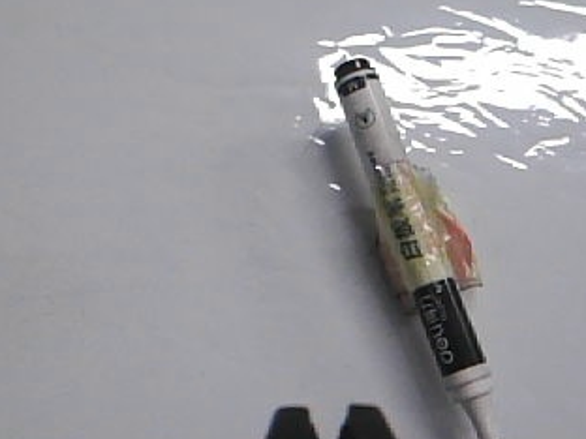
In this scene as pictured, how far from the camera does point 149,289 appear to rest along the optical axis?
30.2cm

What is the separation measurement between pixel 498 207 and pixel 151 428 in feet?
0.449

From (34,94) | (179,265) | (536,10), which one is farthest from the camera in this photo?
(536,10)

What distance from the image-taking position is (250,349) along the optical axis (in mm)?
297

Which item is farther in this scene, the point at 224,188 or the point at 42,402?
the point at 224,188

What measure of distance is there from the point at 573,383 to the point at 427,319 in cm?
5.8

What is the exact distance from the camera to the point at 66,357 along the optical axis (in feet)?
0.962

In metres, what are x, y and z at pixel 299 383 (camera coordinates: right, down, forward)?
(0.002, 0.052, 0.294)

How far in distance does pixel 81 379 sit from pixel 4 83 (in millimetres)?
109

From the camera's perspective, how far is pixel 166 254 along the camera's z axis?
307 millimetres

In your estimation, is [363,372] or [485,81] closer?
[363,372]

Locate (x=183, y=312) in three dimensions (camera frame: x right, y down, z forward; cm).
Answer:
(-3.5, 3.0, 30.0)

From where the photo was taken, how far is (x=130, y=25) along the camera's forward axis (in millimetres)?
338

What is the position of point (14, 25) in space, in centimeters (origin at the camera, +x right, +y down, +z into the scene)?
(-9.9, -6.9, 33.6)

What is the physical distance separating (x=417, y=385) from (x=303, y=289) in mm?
48

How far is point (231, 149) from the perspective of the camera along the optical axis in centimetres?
32.1

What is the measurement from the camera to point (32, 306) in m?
0.298

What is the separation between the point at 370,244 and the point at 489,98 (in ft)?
0.239

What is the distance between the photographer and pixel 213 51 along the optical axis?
335 millimetres

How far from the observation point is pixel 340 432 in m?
0.103

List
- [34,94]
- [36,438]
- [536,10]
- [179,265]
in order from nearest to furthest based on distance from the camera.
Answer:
[36,438] → [179,265] → [34,94] → [536,10]

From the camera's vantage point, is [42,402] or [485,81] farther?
[485,81]

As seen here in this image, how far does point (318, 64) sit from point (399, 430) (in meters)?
0.133
